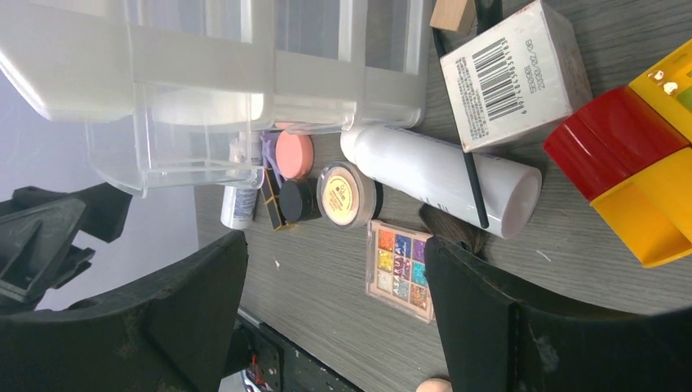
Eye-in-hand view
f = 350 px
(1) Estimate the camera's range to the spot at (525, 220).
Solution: The depth is 21.1 centimeters.
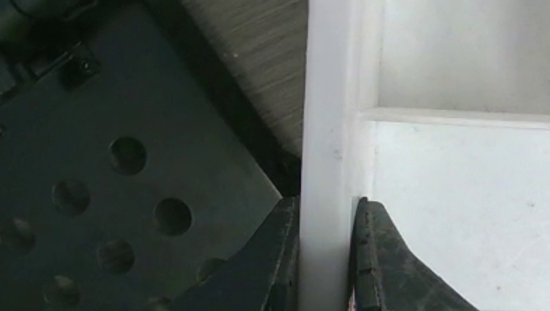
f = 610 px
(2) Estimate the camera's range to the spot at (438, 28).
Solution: The depth is 20.7 centimeters.
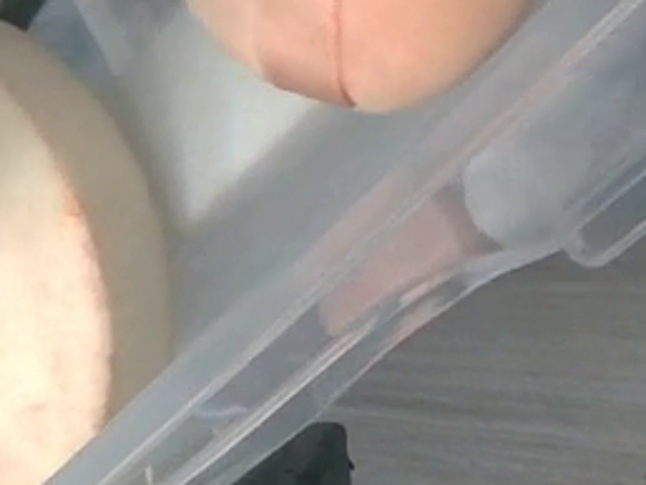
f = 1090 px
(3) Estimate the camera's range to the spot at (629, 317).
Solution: The depth is 27.5 centimeters.
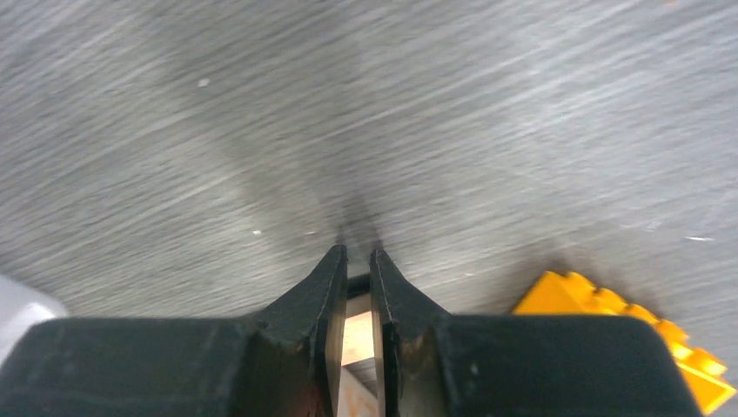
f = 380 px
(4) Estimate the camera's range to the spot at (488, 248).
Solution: The depth is 14.4 centimeters.
